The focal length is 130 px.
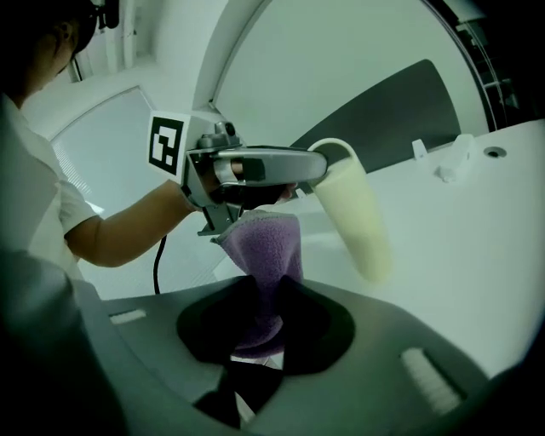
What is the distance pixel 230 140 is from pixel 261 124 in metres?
0.760

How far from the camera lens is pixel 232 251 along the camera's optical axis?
0.336 ft

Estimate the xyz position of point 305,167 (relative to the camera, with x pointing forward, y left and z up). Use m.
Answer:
(0.101, -0.029, 0.040)

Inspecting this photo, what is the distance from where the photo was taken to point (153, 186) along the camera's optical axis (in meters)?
0.641

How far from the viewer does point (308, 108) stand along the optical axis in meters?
0.506

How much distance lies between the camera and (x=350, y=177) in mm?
100

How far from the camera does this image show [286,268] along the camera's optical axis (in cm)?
9.8

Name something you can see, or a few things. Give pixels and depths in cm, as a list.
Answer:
- pale drink container (352,209): 11.2 cm
- soft cloth (264,248): 9.7 cm

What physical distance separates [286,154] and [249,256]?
0.283 ft

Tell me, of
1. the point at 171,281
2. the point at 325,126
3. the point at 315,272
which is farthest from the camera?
the point at 171,281

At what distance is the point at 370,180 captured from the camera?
1.185 feet

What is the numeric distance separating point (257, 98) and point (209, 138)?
31.24 inches

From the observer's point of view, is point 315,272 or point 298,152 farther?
point 315,272

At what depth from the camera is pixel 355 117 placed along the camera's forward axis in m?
0.299

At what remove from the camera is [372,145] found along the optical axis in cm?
32.3

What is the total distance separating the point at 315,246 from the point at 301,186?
39.3 centimetres

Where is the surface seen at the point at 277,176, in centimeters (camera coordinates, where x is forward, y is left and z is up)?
(10.5, -0.6, 3.3)

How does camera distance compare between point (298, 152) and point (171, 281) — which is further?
point (171, 281)
